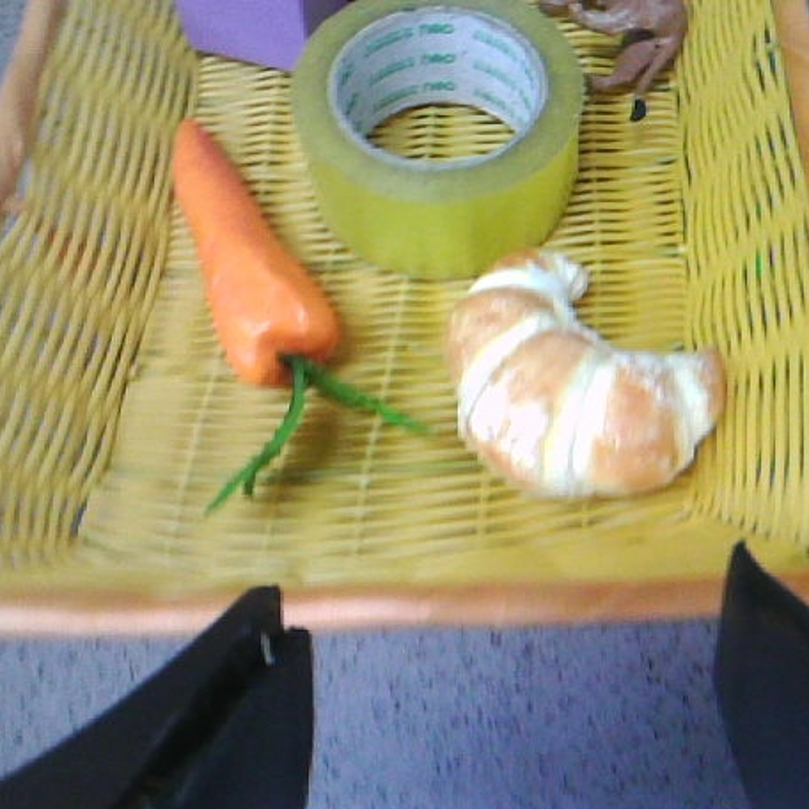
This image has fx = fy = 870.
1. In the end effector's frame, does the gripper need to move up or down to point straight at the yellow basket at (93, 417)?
Down
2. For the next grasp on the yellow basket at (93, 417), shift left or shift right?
Left
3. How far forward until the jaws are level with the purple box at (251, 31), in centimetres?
31.2 centimetres
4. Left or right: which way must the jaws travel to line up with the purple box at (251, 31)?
Left
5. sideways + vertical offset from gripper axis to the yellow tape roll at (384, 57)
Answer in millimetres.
Left 49 millimetres, up 78 millimetres
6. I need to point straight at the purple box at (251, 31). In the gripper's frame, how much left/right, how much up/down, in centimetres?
Left 10.9 centimetres, up 8.9 centimetres
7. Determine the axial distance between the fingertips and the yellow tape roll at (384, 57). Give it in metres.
0.285 metres
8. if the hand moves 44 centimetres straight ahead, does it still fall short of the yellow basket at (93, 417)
Nope
